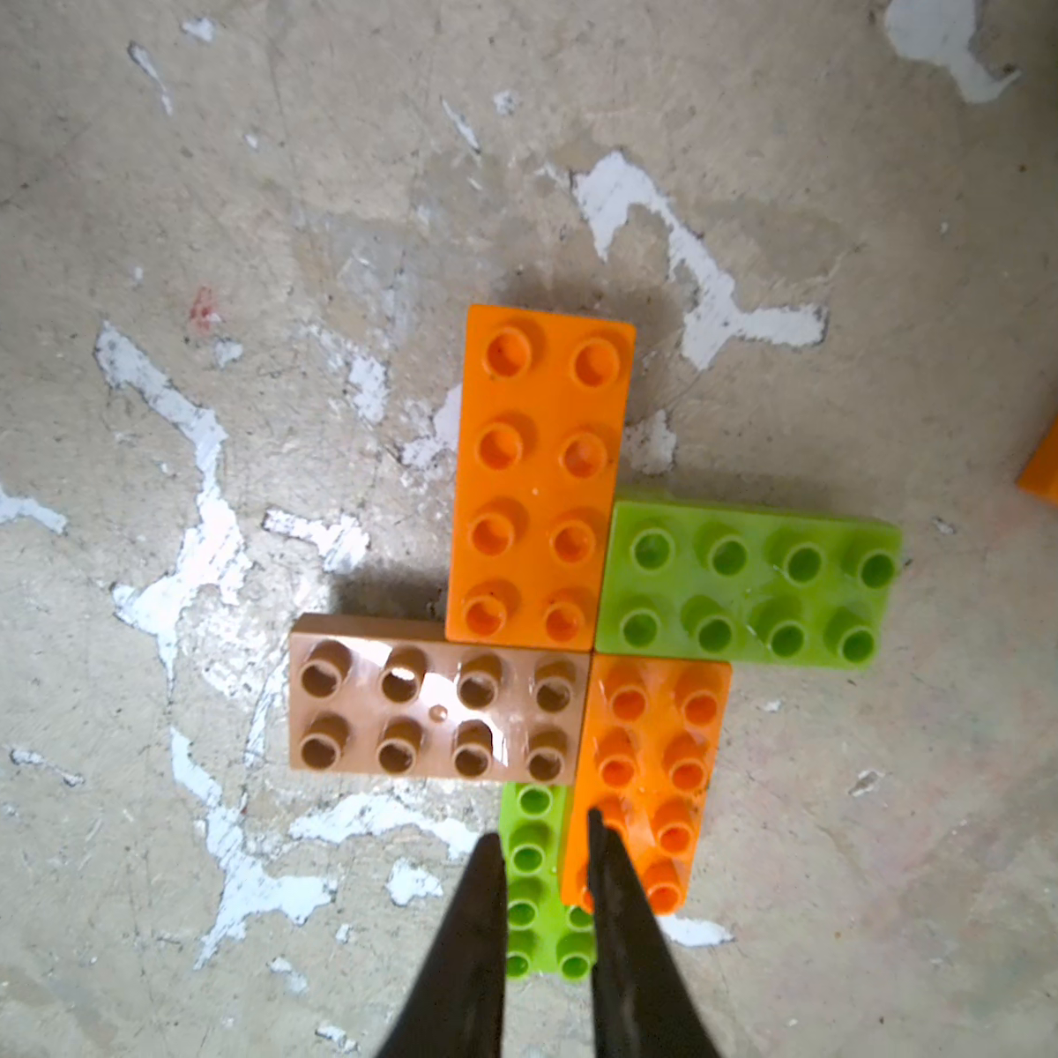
[INFO] longest side of the lime brick at (726, 582) (mm): 63
[INFO] the lime brick at (726, 582) measured width (mm): 32
